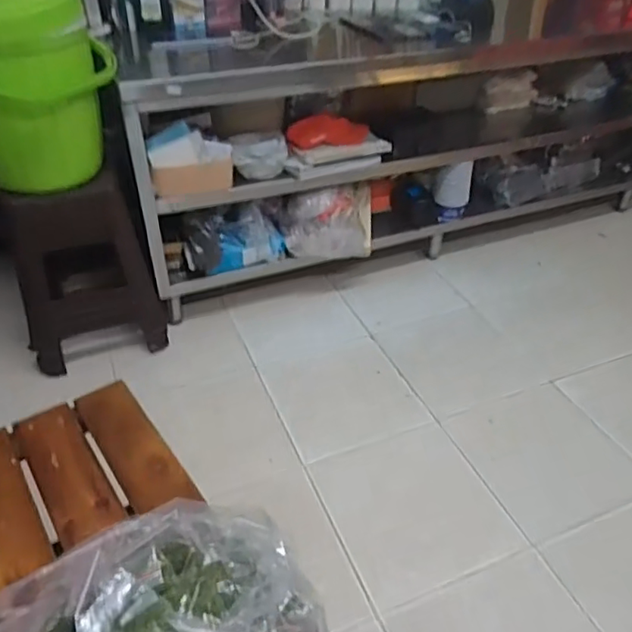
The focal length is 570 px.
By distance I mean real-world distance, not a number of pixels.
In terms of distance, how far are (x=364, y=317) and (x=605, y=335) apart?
2.593 ft

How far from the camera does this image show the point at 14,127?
4.231 feet

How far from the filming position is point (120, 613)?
24.04 inches

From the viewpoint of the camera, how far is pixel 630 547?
1.535m

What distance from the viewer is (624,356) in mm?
1802

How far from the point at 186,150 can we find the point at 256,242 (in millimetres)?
378

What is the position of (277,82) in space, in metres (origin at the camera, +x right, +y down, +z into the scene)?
(-0.118, -0.720, 1.750)

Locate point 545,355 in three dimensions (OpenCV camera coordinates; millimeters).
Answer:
(772, 134, 1913)

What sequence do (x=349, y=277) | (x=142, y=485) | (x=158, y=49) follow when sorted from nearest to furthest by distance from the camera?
1. (x=142, y=485)
2. (x=158, y=49)
3. (x=349, y=277)

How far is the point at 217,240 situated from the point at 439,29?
1.128 metres

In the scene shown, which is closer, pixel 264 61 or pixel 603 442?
pixel 603 442

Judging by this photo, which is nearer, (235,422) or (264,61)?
(235,422)

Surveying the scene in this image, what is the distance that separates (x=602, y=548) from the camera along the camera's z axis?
1605mm

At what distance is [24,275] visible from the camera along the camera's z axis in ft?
5.091

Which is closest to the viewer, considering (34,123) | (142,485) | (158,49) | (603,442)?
(142,485)

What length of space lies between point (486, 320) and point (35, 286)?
4.766ft

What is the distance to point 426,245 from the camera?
217.7 cm

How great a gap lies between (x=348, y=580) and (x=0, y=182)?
1.261 metres

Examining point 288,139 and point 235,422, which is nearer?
point 235,422

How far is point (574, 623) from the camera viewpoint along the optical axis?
3.681 feet

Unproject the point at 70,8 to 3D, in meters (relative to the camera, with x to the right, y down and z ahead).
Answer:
(-0.545, -0.681, 1.259)

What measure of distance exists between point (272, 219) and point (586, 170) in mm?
1411

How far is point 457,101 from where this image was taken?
2192mm
